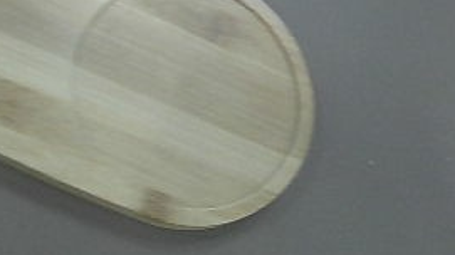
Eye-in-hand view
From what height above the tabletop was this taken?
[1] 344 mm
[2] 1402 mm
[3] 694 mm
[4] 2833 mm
[1]
